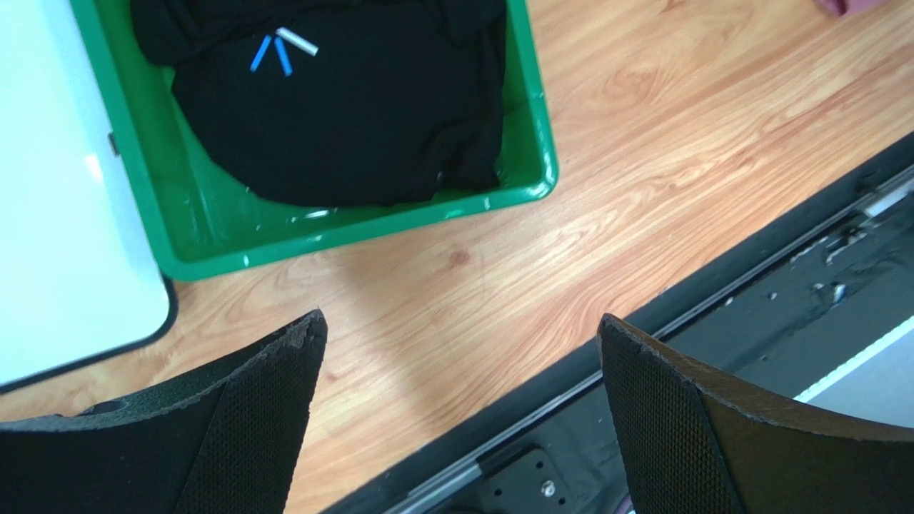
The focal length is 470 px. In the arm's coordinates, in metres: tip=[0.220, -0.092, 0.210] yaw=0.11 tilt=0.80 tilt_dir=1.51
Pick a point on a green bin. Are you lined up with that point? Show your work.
Green bin: pixel (220, 230)
Spot straight below the gripper: (419, 262)
Offset right in the picture ≈ -0.138 m
Offset up in the picture ≈ 0.024 m
Picture right, in the arm's axes = (cos(yaw), sin(yaw)) = (cos(0.11), sin(0.11)) = (0.994, 0.110)
Picture up, in the arm's axes = (-sin(yaw), cos(yaw)) = (-0.110, 0.994)
Move = offset right × picture right + offset up × picture up = -0.138 × (0.994, 0.110) + 0.024 × (-0.110, 0.994) = (-0.140, 0.009) m
New position = tip + move = (0.220, -0.092) + (-0.140, 0.009) = (0.080, -0.083) m
Distance to move = √((-0.140)² + 0.009²) = 0.140 m
Lined up (within 0.02 m)? 0.140 ≥ 0.02, so no
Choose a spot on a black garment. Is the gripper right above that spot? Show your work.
Black garment: pixel (363, 130)
Spot straight below the gripper: (419, 262)
Offset right in the picture ≈ -0.038 m
Offset up in the picture ≈ 0.089 m
Picture right, in the arm's axes = (cos(yaw), sin(yaw)) = (cos(0.11), sin(0.11)) = (0.994, 0.110)
Picture up, in the arm's axes = (-sin(yaw), cos(yaw)) = (-0.110, 0.994)
Move = offset right × picture right + offset up × picture up = -0.038 × (0.994, 0.110) + 0.089 × (-0.110, 0.994) = (-0.048, 0.084) m
New position = tip + move = (0.220, -0.092) + (-0.048, 0.084) = (0.172, -0.008) m
Distance to move = √((-0.048)² + 0.084²) = 0.097 m
Lined up (within 0.02 m)? 0.097 ≥ 0.02, so no
